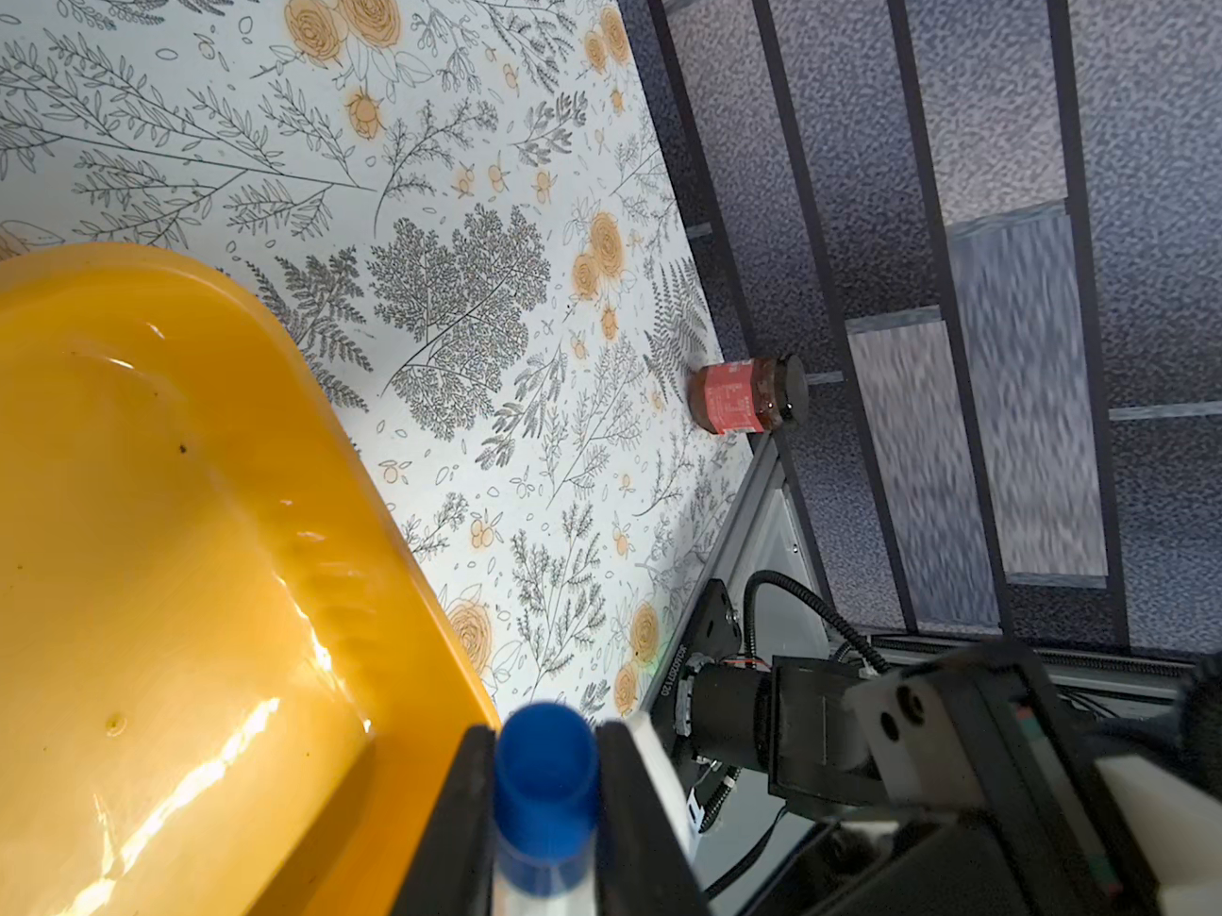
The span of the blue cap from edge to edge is 1.3 cm.
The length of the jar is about 9.2 cm.
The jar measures 5.3 cm across.
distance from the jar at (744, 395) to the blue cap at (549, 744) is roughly 45.6 cm
